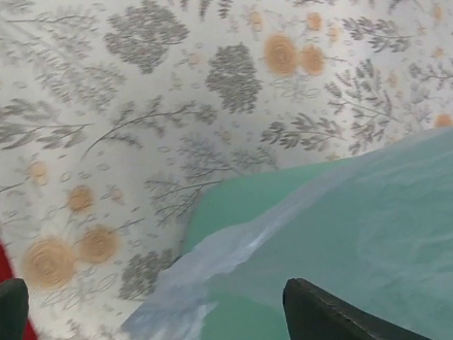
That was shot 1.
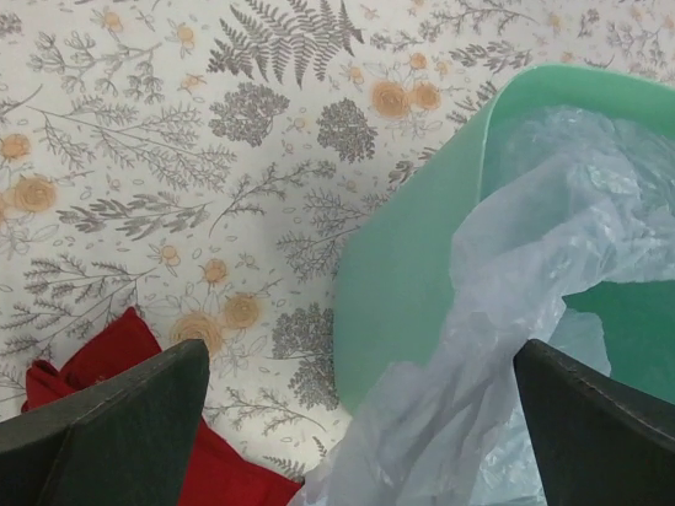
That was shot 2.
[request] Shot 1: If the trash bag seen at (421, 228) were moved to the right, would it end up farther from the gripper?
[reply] yes
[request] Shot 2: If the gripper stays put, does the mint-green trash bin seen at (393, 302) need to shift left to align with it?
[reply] yes
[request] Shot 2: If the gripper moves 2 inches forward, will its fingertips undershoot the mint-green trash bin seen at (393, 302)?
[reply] yes
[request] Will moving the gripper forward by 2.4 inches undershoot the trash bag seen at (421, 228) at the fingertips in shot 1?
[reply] no
